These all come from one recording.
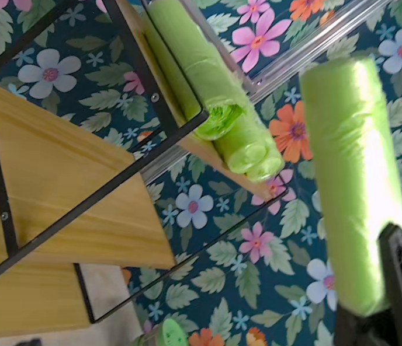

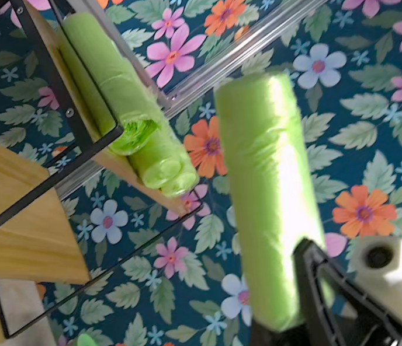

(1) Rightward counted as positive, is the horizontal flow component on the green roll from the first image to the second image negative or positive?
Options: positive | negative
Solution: negative
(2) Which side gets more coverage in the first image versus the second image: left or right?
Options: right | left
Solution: left
